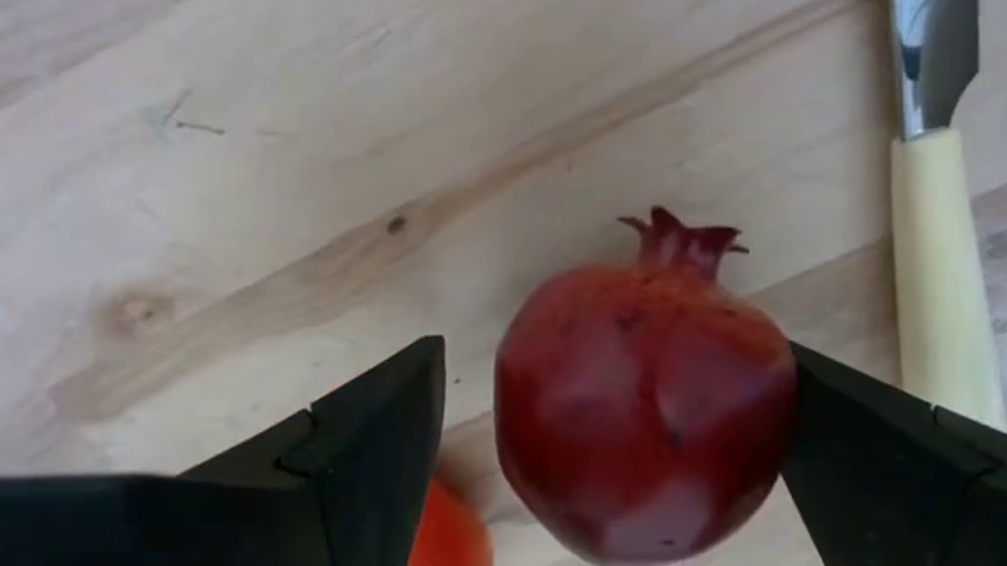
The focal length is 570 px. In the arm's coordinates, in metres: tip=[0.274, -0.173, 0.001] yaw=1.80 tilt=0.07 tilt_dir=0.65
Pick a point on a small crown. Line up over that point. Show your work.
Small crown: pixel (683, 247)
Spot straight below the gripper: (595, 353)
Error right in the picture ≈ 0.015 m
Error up in the picture ≈ 0.022 m
Picture right, in the arm's axes = (cos(yaw), sin(yaw)) = (cos(1.80), sin(1.80)) = (-0.227, 0.974)
Picture up, in the arm's axes = (-sin(yaw), cos(yaw)) = (-0.974, -0.227)
Move = error right × picture right + error up × picture up = 0.015 × (-0.227, 0.974) + 0.022 × (-0.974, -0.227) = (-0.025, 0.010) m
Goal = tip + move = (0.274, -0.173) + (-0.025, 0.010) = (0.249, -0.163) m
Distance to move = √((-0.025)² + 0.010²) = 0.027 m
Lined up already (within 0.02 m)? 0.027 ≥ 0.02, so no
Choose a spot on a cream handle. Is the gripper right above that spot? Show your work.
Cream handle: pixel (944, 267)
Spot straight below the gripper: (595, 353)
Error right in the picture ≈ 0.063 m
Error up in the picture ≈ 0.018 m
Picture right, in the arm's axes = (cos(yaw), sin(yaw)) = (cos(1.80), sin(1.80)) = (-0.227, 0.974)
Picture up, in the arm's axes = (-sin(yaw), cos(yaw)) = (-0.974, -0.227)
Move = error right × picture right + error up × picture up = 0.063 × (-0.227, 0.974) + 0.018 × (-0.974, -0.227) = (-0.032, 0.057) m
Goal = tip + move = (0.274, -0.173) + (-0.032, 0.057) = (0.242, -0.116) m
Distance to move = √((-0.032)² + 0.057²) = 0.065 m
Lined up (within 0.02 m)? 0.065 ≥ 0.02, so no
